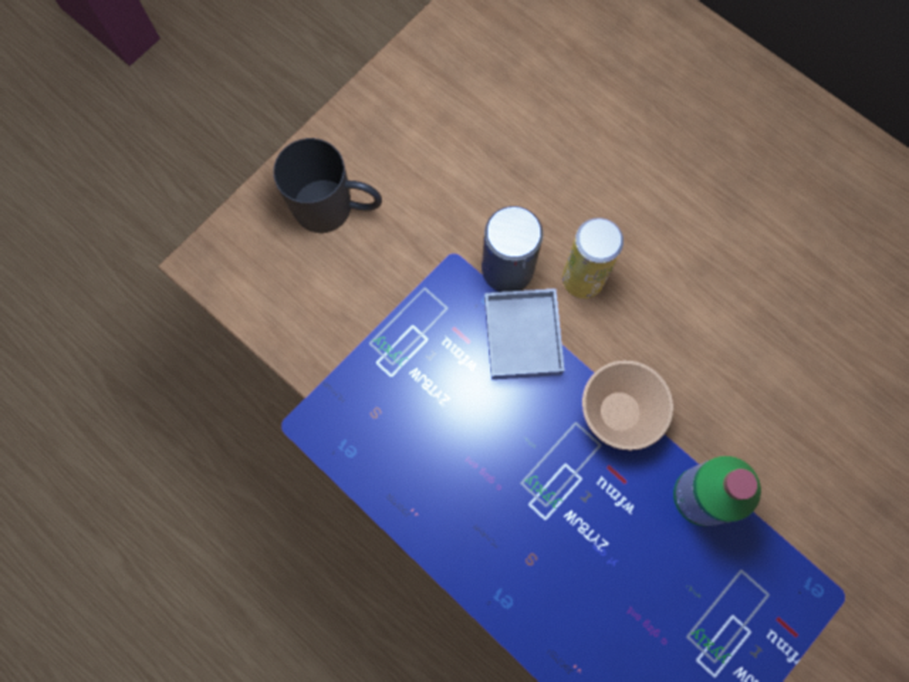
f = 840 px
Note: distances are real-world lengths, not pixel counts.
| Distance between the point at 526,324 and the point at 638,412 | 17.1 centimetres |
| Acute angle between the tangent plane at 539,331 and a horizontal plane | 0 deg |
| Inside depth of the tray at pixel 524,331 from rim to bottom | 2.1 centimetres |
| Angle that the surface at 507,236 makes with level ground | 0 deg |
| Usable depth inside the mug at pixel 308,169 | 10.0 centimetres |
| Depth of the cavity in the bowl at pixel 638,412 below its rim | 4.5 centimetres |
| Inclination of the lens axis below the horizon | 75 deg |
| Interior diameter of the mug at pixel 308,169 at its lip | 8.1 centimetres |
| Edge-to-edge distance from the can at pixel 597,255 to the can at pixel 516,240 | 3.5 centimetres |
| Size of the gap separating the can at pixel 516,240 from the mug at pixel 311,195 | 13.7 centimetres |
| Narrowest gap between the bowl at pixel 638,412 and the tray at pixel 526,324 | 3.9 centimetres |
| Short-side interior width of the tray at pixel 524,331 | 8.0 centimetres |
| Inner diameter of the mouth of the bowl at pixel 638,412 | 9.6 centimetres |
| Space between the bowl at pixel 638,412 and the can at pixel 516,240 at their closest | 13.9 centimetres |
